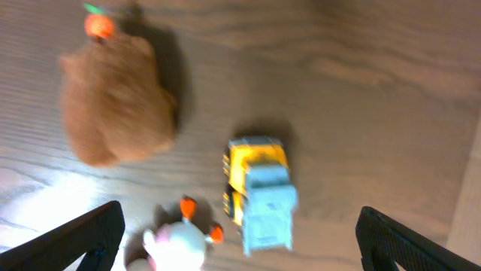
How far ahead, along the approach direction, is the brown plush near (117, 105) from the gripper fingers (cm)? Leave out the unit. 10.1
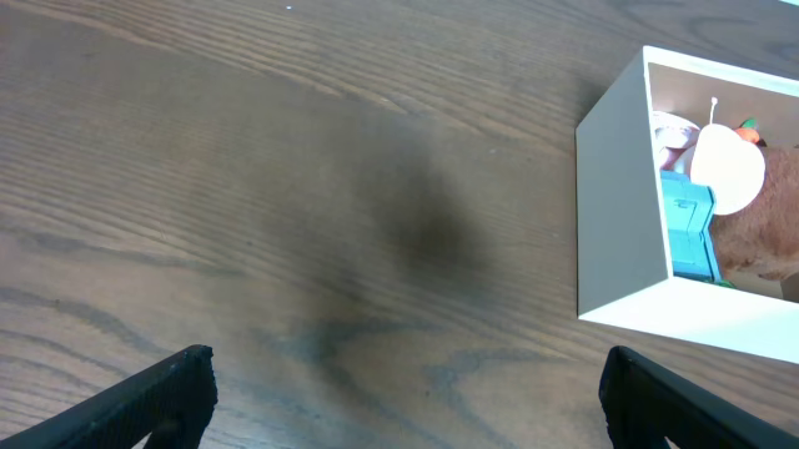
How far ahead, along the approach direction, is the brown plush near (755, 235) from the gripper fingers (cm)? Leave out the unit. 19.1
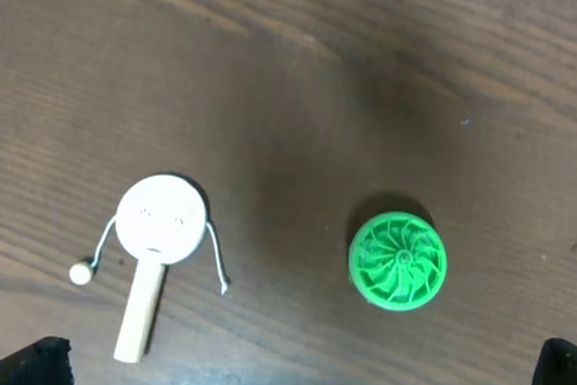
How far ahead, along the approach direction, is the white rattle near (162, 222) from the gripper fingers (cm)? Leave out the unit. 16.5
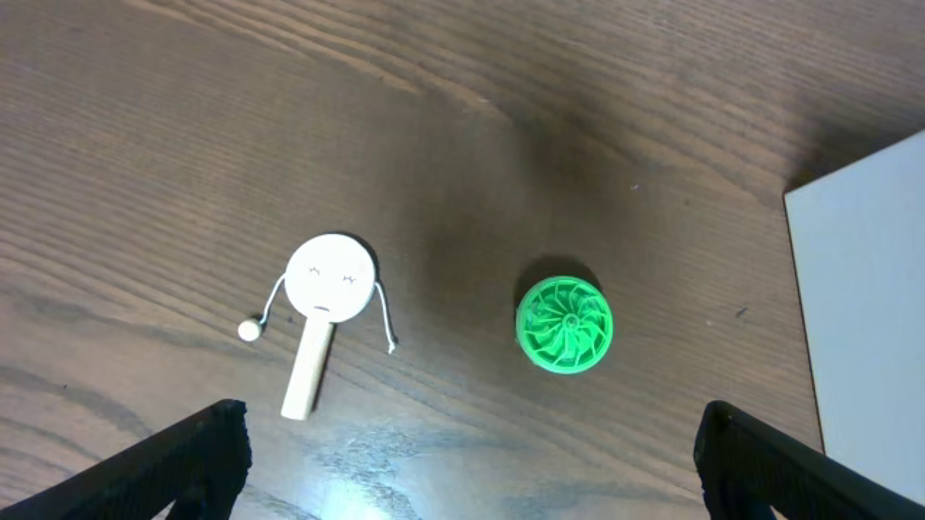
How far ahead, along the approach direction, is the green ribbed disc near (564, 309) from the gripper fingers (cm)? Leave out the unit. 14.2
